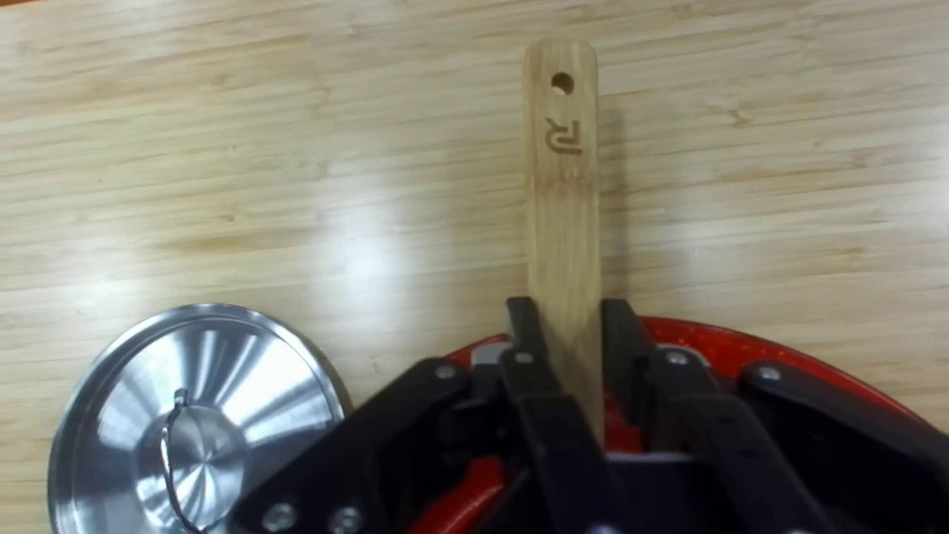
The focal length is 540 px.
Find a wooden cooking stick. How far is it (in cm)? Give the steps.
Location: (565, 290)
Endpoints: (527, 242), (599, 240)
Size in the image = sqrt((599 - 527)^2 + (242 - 240)^2) = 72 px
Real size: about 2.1 cm
Depth = focal length * real size / size in the image = 540 * 2.1 / 72 = 15.8 cm
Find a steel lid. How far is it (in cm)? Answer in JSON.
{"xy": [205, 399], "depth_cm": 20.4}
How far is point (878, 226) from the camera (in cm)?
18.9
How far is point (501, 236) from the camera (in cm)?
20.6
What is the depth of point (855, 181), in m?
0.193
